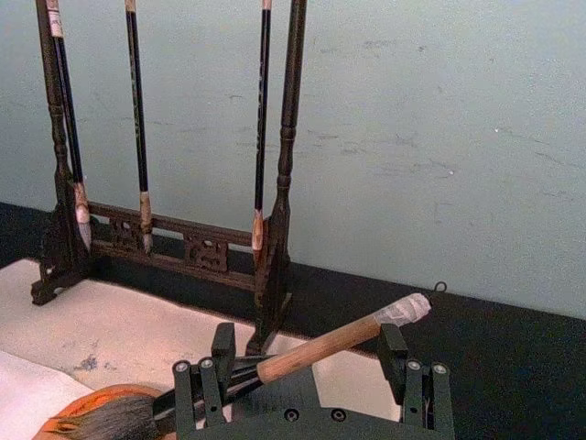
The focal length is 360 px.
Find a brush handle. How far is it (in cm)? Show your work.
Pixel: (412, 307)
Opposite edges: (258, 374), (427, 301)
Apparent size = sqrt((427 - 258)^2 + (374 - 301)^2) = 184 px
True size: about 11.9 cm
Distance from the camera = focal length * true size / apparent size = 360 * 11.9 / 184 = 23.3 cm
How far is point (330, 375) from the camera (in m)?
0.32
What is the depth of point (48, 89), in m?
0.35
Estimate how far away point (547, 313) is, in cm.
41.8
